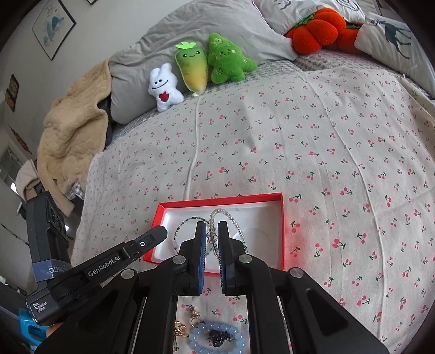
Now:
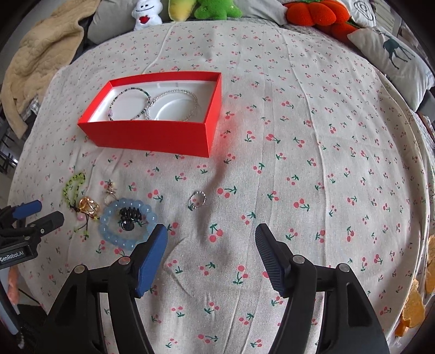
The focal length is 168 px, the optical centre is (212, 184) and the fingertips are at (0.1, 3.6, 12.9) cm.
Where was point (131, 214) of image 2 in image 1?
[221, 335]
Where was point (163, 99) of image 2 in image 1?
[229, 229]
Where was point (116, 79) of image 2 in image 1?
[167, 201]
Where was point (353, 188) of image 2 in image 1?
[408, 259]
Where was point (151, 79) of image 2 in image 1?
[207, 204]
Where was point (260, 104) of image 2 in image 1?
[321, 201]
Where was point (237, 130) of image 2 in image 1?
[306, 246]
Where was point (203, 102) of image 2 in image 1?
[272, 233]
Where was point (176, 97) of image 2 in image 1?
[242, 226]
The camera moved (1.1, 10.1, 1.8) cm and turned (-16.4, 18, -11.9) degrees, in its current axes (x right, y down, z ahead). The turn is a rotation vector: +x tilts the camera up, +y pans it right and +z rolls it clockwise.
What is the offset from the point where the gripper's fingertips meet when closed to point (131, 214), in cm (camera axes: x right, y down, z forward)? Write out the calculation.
Match in image 1: (221, 335)
Lens distortion: too large to triangulate
Depth by eye ~ 15.9 cm
Right of the camera ~ -8.5 cm
Down from the camera ~ 3.1 cm
Offset = (right, down, depth) - fingertips = (-8.5, 3.1, 15.9) - (0.1, 3.6, 12.9) = (-8.6, -0.5, 3.0) cm
Between the fingers? no
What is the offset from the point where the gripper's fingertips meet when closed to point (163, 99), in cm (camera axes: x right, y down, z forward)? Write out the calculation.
Match in image 1: (229, 229)
Lens distortion: too large to triangulate
Depth by eye ~ 18.6 cm
Right of the camera ~ -6.2 cm
Down from the camera ~ -10.7 cm
Offset = (right, down, depth) - fingertips = (-6.2, -10.7, 18.6) - (0.1, 3.6, 12.9) = (-6.3, -14.3, 5.7) cm
Between the fingers? no
